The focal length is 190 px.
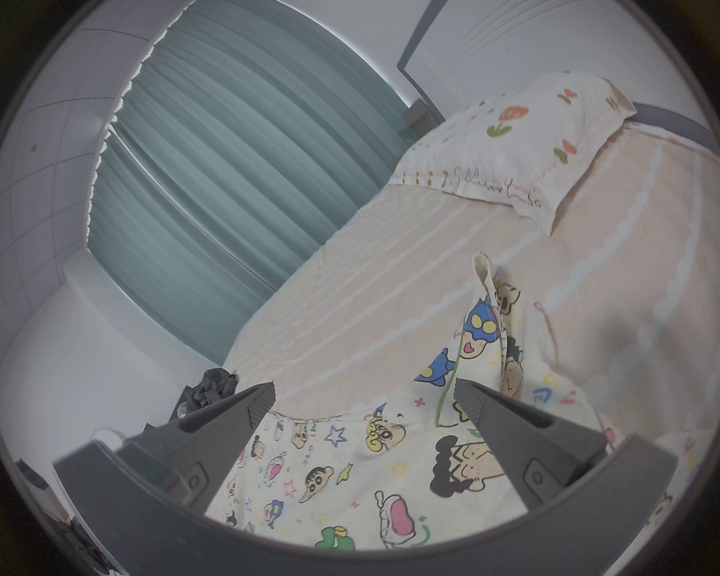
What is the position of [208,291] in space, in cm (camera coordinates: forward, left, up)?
(154.0, 142.5, -3.1)

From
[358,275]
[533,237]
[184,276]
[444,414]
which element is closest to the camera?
[444,414]

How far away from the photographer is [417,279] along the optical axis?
0.27 m

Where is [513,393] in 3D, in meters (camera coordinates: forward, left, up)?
(0.094, -0.098, -0.067)

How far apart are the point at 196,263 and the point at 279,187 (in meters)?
1.02

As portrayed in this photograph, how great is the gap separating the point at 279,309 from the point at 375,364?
693 mm

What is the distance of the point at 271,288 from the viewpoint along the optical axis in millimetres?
1554

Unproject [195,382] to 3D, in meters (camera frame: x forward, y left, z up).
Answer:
(1.781, 2.002, -1.148)

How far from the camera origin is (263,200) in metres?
1.20

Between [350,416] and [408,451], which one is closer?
[408,451]

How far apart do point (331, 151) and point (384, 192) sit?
1.978 ft

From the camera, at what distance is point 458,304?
19.6 cm

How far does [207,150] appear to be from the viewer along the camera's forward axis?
95.2 cm

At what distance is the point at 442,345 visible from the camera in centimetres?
17.7

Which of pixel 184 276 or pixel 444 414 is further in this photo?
pixel 184 276

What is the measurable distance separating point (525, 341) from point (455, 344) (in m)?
0.06

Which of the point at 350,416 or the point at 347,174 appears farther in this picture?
the point at 347,174

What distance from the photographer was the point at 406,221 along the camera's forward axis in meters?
0.44

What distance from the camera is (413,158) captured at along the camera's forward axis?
0.53 metres

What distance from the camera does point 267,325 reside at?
2.618ft

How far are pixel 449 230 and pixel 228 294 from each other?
6.095 ft

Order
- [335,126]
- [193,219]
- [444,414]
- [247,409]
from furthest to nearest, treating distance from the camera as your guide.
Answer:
[193,219], [335,126], [444,414], [247,409]

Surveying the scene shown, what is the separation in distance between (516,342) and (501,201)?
20.6 cm
